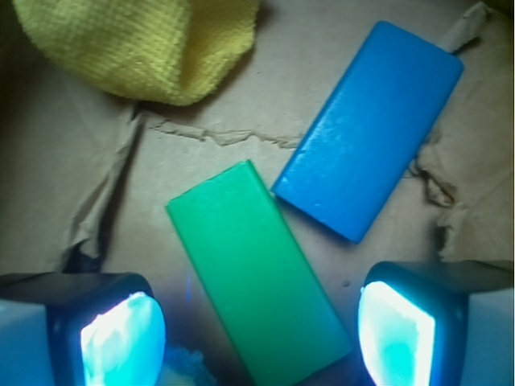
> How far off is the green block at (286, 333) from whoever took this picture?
approximately 0.070 m
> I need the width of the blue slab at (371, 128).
approximately 0.029 m
